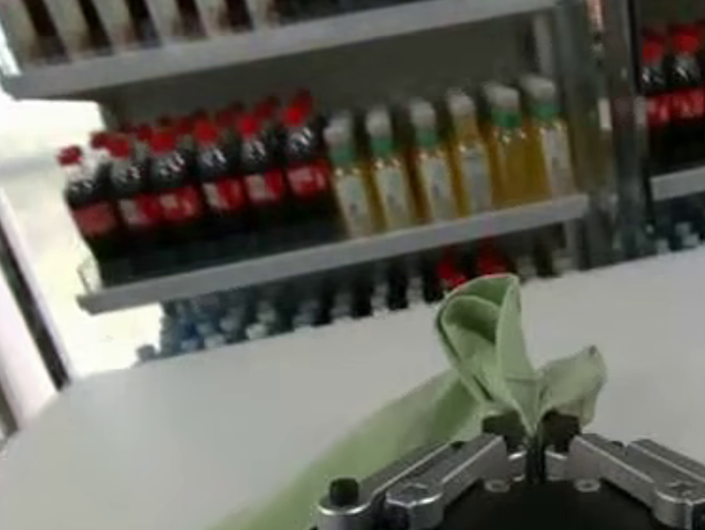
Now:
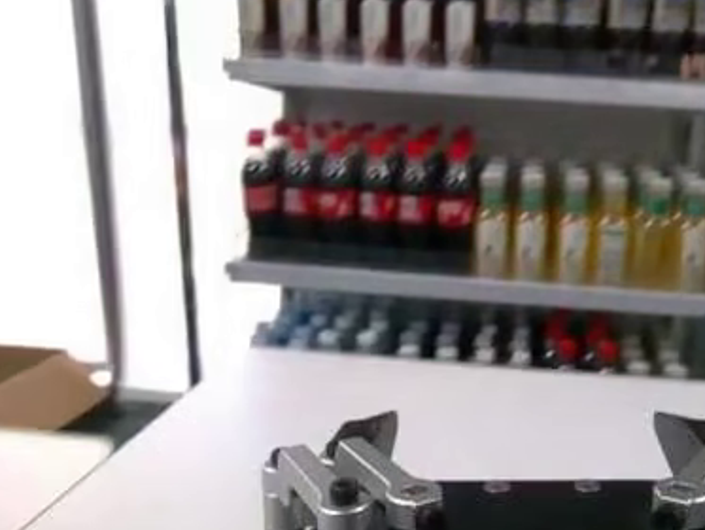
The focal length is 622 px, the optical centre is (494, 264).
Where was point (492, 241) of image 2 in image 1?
[354, 198]
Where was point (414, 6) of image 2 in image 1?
out of view
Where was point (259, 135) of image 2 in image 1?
[73, 152]
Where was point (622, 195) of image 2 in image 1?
[472, 119]
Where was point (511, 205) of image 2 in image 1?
[364, 157]
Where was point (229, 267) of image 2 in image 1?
[83, 301]
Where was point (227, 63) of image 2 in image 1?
[7, 81]
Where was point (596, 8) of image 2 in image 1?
out of view
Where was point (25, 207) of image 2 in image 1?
out of view
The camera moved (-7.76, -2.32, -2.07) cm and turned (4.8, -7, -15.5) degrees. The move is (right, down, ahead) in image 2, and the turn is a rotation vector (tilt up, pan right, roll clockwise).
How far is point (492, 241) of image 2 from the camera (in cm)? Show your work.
In image 1: (354, 198)
Lens distortion: small
Without the rotation = (354, 198) rotated by (-4.8, 7, 15.5) degrees = (447, 227)
Shift in x = 447 - 492 = -45 px
Pixels from centre = 447 - 494 = -47 px
Depth = (focal length * move right - pixels from centre * move ahead) / shift = (622 * (-7.76) - (-47) * (-2.07)) / (-45) = (-4826.72 - 97.29) / (-45) = -4924.01 / (-45) = 109.4 cm
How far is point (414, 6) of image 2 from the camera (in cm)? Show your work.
In image 1: out of view, so can't triangulate
Depth by eye ~ 104.6 cm
